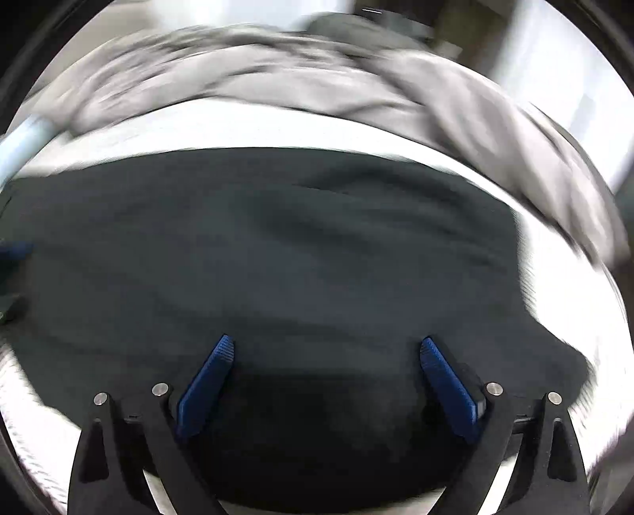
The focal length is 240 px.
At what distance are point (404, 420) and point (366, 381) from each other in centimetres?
3.0

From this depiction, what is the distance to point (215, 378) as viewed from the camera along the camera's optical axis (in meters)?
0.087

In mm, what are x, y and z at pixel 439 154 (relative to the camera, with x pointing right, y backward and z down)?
(228, -408, -226)

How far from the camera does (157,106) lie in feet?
1.393

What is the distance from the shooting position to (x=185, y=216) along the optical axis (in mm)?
174

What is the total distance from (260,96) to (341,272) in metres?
0.516

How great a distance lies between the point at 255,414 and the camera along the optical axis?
99 millimetres

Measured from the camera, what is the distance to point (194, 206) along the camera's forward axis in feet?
0.597

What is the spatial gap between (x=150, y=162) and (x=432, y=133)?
0.495 m

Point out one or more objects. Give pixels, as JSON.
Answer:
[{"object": "pants", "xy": [277, 258]}]

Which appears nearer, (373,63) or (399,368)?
(399,368)

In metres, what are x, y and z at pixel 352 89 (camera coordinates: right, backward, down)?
(0.060, -0.419, -0.382)

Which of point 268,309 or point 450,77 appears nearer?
point 268,309

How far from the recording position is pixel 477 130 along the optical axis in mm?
346

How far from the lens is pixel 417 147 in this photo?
41.6cm

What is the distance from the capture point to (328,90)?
42.4cm

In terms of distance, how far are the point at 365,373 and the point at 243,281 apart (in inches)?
3.48

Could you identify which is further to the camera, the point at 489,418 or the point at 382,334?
the point at 382,334
